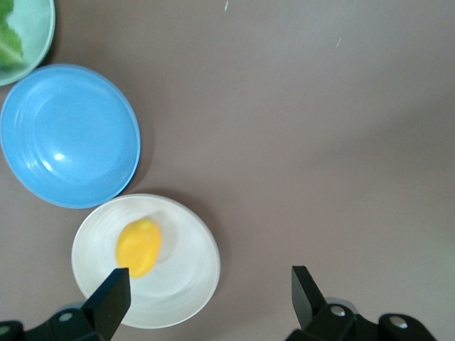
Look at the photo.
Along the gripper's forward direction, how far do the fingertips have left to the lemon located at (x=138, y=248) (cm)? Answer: 20.5 cm
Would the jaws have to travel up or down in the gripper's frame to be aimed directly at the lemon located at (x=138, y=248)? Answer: Down
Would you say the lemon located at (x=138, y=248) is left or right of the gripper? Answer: Left
